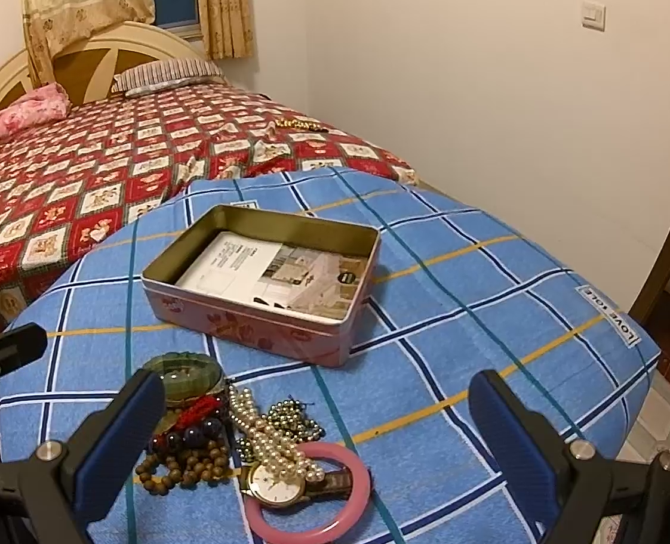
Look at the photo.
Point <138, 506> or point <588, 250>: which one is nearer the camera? point <138, 506>
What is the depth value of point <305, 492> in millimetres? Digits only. 190
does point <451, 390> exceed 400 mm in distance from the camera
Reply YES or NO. NO
